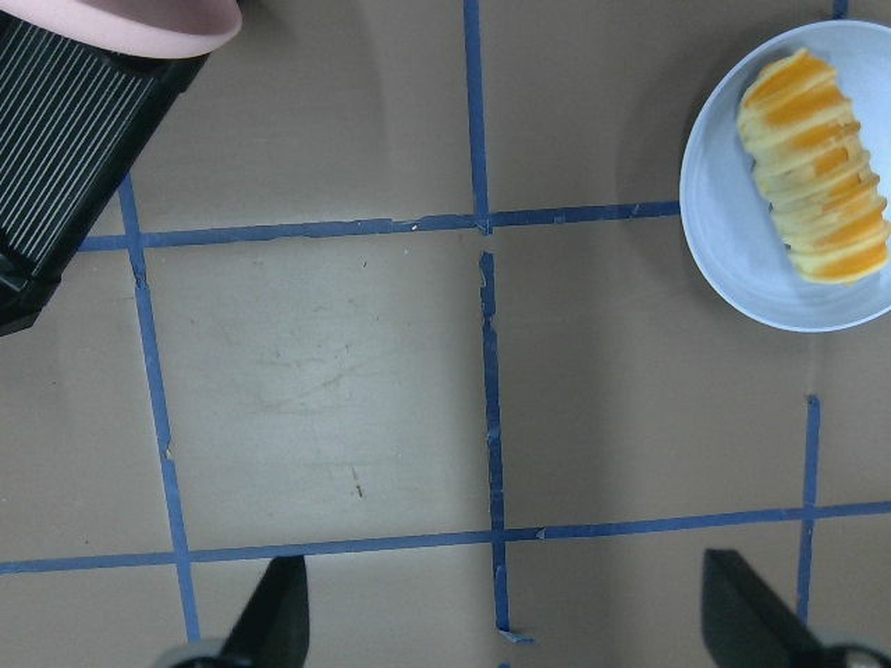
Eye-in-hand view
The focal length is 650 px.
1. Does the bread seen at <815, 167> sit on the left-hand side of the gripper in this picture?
no
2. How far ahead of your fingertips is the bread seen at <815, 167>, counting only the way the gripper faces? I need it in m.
0.260m
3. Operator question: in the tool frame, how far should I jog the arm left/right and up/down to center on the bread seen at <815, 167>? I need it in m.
right: 0.213m and up: 0.135m
